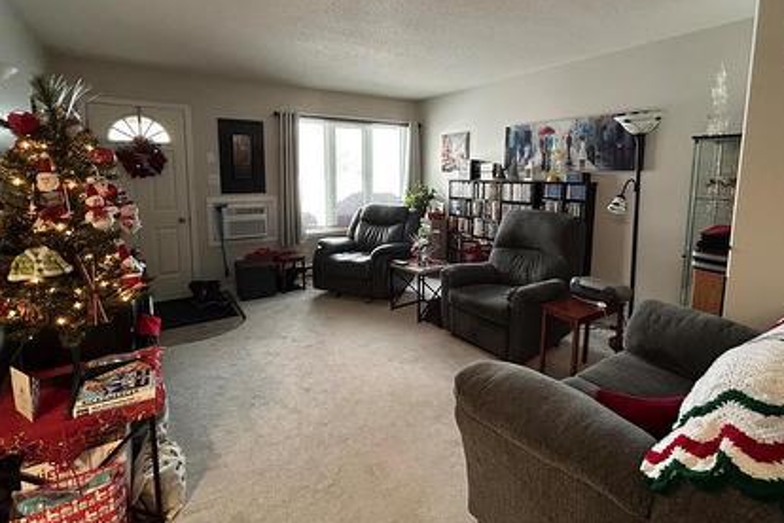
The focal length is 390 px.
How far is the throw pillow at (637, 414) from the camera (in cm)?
113.1
